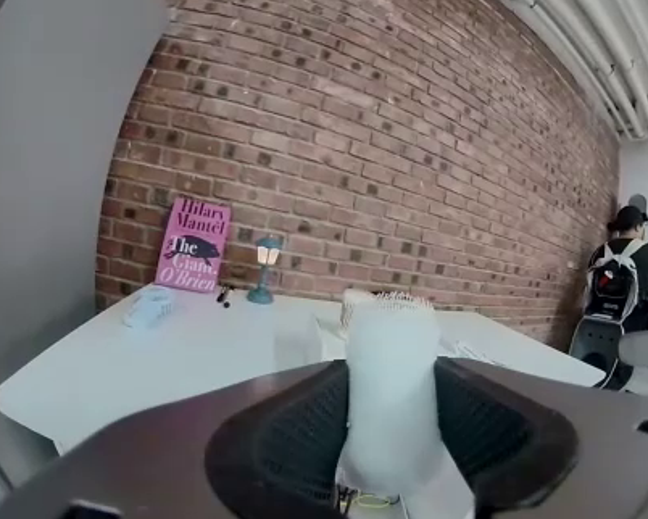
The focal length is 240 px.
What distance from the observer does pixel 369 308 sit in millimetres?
99

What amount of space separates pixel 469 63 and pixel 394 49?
405 millimetres

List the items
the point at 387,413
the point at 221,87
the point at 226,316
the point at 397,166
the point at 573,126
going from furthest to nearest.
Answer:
the point at 573,126 > the point at 397,166 > the point at 221,87 > the point at 226,316 > the point at 387,413

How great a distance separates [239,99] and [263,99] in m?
0.074

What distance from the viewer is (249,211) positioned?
745mm

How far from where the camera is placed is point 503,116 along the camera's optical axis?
850 mm

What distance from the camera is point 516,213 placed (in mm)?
953

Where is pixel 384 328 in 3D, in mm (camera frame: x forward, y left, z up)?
(94, -23, -28)

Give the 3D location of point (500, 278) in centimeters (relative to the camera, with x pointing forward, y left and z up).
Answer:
(99.5, -86.2, -10.5)

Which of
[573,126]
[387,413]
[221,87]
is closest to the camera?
[387,413]

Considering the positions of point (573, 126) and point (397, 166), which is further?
point (573, 126)

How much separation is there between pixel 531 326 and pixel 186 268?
173.9cm

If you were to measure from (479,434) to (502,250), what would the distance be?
122.1 cm

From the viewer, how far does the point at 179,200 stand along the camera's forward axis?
2.202ft

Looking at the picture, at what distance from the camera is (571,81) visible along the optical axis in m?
0.910

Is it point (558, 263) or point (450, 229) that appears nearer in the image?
point (450, 229)

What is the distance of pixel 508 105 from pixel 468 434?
1.422 metres

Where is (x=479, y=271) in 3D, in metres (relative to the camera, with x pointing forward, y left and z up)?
(0.957, -0.701, -0.064)

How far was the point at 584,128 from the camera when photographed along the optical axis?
99.8cm

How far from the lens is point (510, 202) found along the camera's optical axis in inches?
36.73

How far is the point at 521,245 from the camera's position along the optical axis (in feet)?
3.260

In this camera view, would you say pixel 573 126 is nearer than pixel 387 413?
No

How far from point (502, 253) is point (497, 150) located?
0.511 metres
